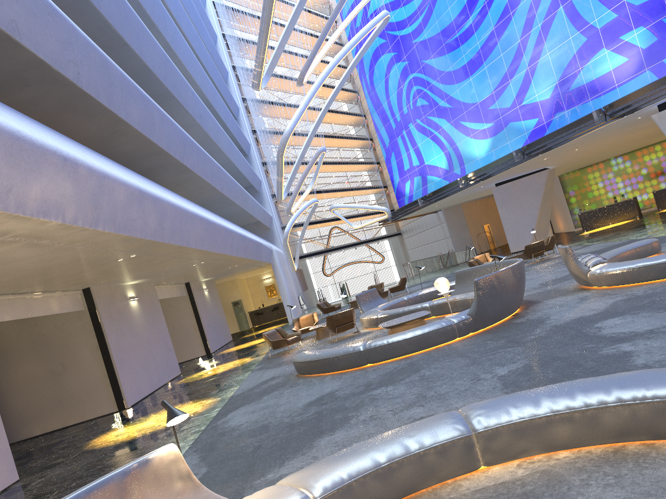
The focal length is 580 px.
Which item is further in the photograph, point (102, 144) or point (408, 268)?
point (408, 268)

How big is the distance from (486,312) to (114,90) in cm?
810

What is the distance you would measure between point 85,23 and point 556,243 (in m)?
24.6

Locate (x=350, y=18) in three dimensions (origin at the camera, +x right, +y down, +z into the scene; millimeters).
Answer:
(687, -10005, 22985)

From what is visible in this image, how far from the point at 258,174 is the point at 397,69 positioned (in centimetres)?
1129

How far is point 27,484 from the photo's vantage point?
954 cm

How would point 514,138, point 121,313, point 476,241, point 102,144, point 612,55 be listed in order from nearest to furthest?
point 102,144 → point 121,313 → point 612,55 → point 514,138 → point 476,241

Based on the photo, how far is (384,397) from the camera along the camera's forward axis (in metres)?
8.00

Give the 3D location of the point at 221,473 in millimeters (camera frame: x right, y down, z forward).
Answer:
(-1302, 2385, 6726)

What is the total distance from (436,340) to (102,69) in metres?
7.66

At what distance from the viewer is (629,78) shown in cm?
2087

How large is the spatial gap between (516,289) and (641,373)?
23.3 feet

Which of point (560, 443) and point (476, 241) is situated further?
point (476, 241)

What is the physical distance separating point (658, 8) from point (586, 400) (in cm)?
1976

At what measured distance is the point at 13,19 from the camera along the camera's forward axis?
24.3 feet

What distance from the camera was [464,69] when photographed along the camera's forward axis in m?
29.8

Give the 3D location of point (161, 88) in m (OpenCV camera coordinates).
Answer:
(-5.51, -5.83, 18.53)

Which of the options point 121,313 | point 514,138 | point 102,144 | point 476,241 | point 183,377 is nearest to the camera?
point 102,144

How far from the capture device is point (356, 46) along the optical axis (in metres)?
40.5

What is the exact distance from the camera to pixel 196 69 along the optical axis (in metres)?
23.6

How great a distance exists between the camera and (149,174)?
1888cm

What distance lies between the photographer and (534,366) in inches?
284

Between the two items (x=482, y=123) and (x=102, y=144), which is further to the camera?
(x=482, y=123)
